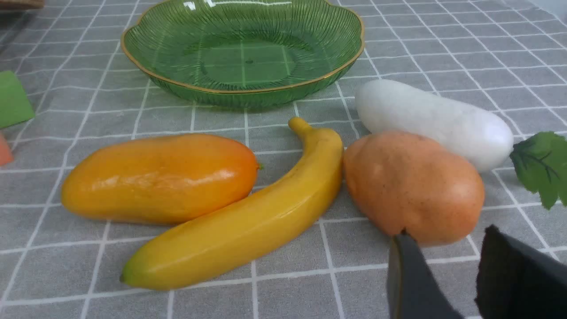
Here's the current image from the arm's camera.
To give the orange-yellow fruit at (159, 177) more sideways clearance from the banana, which way should the orange-yellow fruit at (159, 177) be slid in the image, left or right?
Answer: left
If detections are sorted by top-left-origin y in descending order, which comes first, the white vegetable at (434, 119) or the orange-yellow fruit at (159, 177)?
Answer: the orange-yellow fruit
Copying the photo's arrangement of the banana and the white vegetable at (434, 119) onto a shelf, which side would the banana occupy, right or left?
Answer: left
When swapping the orange-yellow fruit at (159, 177) and the tan vegetable at (412, 186), which object travels toward the right of the frame: the tan vegetable at (412, 186) or the orange-yellow fruit at (159, 177)?
Answer: the orange-yellow fruit
